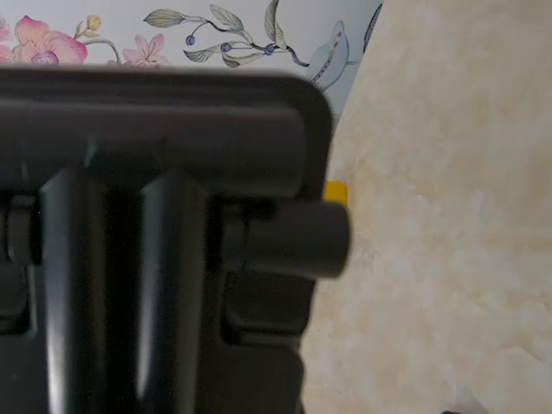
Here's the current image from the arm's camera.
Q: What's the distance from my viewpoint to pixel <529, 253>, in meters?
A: 0.347 meters
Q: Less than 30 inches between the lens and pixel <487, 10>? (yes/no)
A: Yes
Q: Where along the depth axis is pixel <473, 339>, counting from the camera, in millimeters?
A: 367 millimeters
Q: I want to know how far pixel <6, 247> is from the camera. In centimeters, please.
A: 6.4 centimeters
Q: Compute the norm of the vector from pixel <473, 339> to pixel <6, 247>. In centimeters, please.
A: 35.1 centimeters
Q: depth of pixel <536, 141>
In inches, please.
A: 14.2 inches
